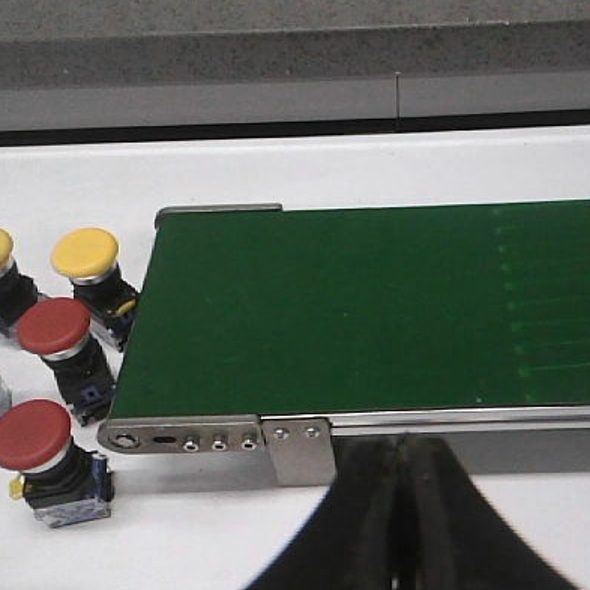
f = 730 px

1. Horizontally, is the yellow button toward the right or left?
left
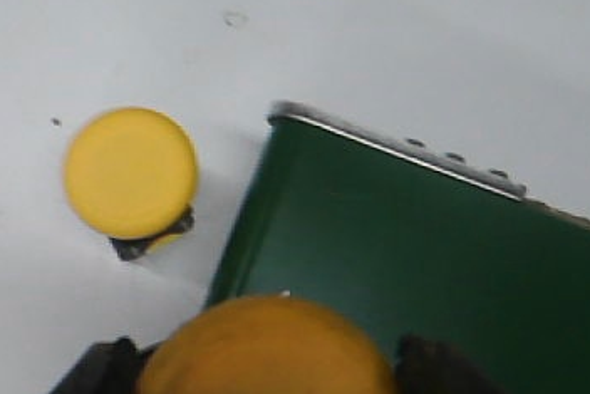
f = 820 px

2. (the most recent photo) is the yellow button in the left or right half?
left
